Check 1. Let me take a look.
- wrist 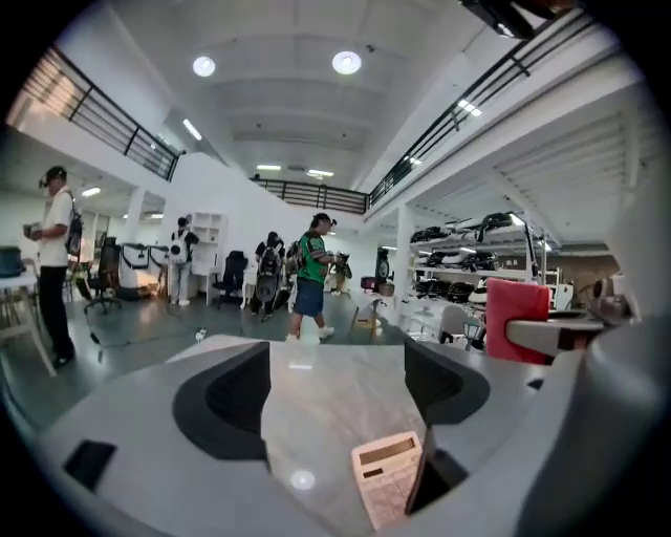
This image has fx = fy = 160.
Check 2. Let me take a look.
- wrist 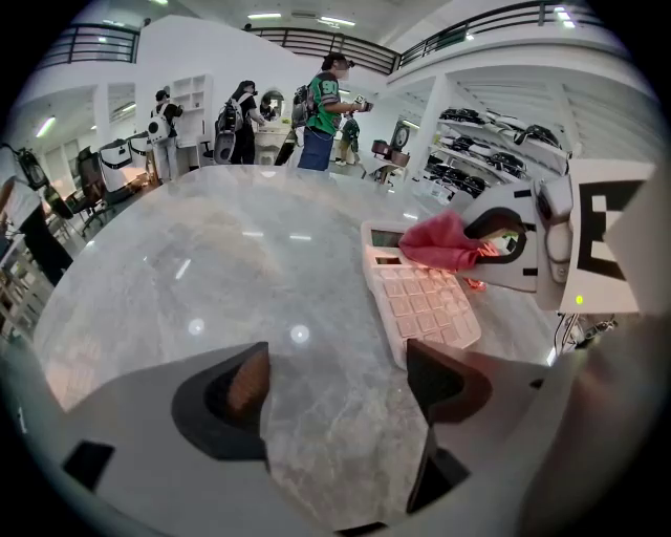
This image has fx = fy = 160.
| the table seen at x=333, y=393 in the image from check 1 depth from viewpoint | 0.33 m. |
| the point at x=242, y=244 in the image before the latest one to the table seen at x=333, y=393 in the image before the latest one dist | 3.54 m. |
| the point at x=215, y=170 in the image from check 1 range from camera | 2.69 m. |
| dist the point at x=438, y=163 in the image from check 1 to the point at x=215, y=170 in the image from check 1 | 4.35 m. |
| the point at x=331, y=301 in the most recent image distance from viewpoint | 0.14 m. |
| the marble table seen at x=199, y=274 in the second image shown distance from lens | 0.12 m. |
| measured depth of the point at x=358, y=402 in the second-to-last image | 0.31 m. |
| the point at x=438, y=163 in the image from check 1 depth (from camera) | 1.79 m. |
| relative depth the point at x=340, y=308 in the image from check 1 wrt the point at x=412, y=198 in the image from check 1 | 1.35 m. |
